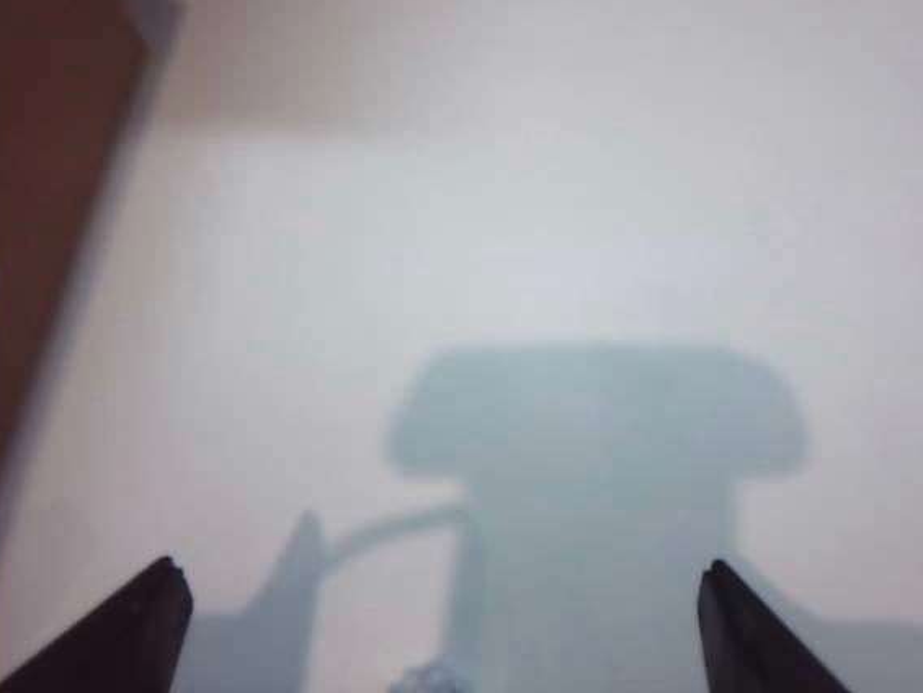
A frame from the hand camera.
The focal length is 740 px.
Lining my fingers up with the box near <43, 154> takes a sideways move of 9.3 cm to the left.
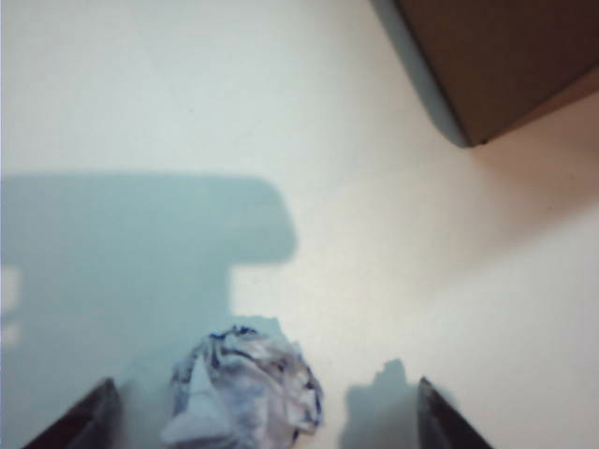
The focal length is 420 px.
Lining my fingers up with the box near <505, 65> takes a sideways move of 5.3 cm to the right.
